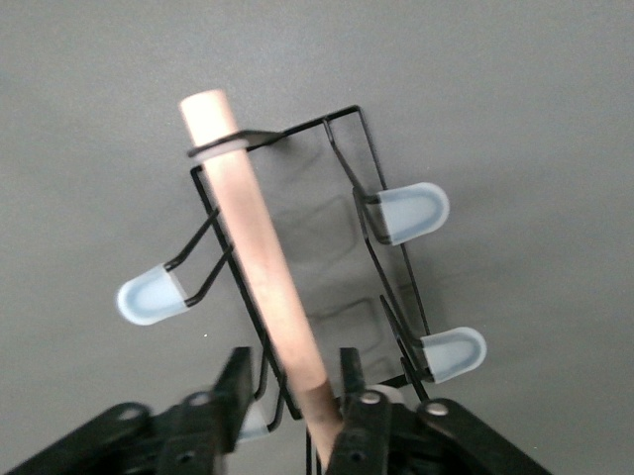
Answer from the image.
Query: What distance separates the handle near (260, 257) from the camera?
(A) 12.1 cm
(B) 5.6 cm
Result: A
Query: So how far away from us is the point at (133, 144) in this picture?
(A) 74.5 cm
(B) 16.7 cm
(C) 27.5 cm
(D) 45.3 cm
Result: C
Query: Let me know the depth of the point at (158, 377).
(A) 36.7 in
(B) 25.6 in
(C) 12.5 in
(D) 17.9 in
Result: C
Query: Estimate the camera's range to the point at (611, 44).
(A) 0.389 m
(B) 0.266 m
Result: B
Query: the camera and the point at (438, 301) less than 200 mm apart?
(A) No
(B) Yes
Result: A
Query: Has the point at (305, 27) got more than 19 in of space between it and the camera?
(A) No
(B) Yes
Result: A
